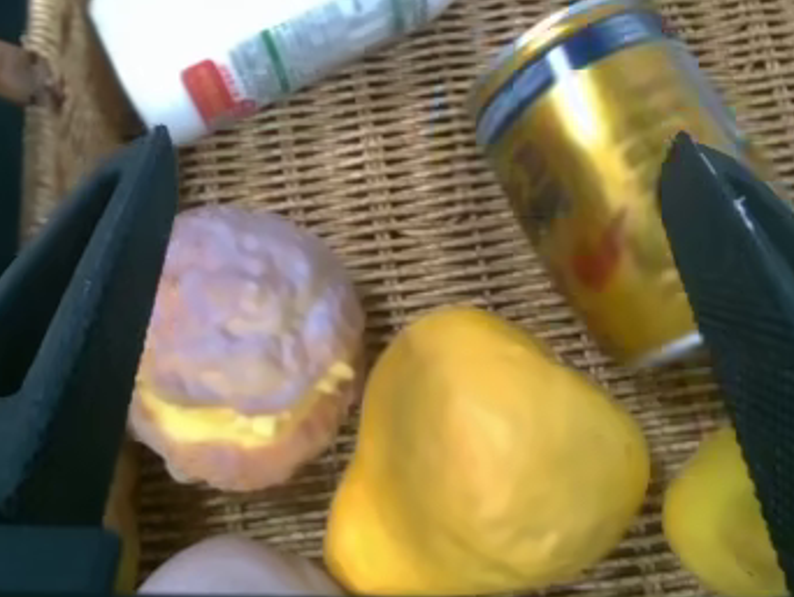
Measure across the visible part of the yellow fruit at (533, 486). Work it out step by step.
Physical size ≈ 6.9 cm
Edge pixels: (358, 433), (634, 517)
Size in the image = √((634 − 358)² + (517 − 433)²) = 288 px
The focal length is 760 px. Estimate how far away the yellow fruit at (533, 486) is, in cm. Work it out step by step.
Depth = focal length × physical size / size in the image = 760 × 6.9 / 288 = 18.2 cm
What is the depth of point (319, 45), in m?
0.245
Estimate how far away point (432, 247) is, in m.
0.257
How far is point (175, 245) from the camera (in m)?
0.202
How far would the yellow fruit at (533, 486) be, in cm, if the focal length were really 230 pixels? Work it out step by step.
Depth = focal length × physical size / size in the image = 230 × 6.9 / 288 = 5.5 cm
